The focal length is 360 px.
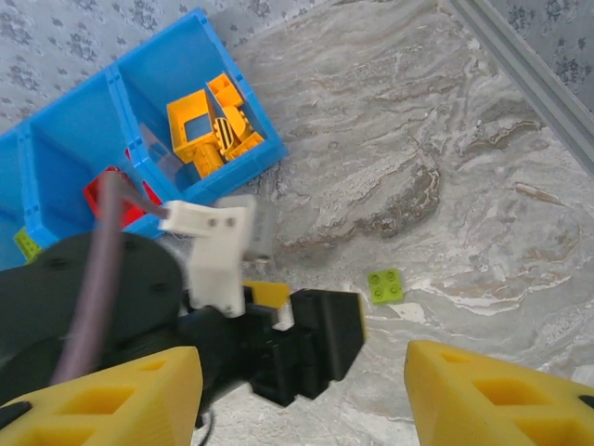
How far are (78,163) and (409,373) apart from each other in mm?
632

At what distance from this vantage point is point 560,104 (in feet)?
1.378

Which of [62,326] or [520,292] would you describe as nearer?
[62,326]

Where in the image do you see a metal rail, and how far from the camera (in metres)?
(529, 74), 0.444 metres

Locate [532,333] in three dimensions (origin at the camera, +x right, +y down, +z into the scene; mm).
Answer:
(220, 103, 338)

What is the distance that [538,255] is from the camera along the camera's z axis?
1.186 feet

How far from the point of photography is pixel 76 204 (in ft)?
1.687

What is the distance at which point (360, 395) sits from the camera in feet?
1.179

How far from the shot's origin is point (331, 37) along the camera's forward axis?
564 mm

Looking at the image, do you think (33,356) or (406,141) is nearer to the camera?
(33,356)

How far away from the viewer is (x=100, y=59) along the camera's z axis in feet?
1.977

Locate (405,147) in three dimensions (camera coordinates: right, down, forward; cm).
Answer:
(13.4, -9.5, 45.2)

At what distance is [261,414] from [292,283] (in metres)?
0.142

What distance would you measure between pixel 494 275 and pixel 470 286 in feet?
0.087

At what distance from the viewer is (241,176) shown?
18.20 inches

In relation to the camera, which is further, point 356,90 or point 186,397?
point 356,90

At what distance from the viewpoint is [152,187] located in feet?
1.419

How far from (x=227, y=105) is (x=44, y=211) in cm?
27.6
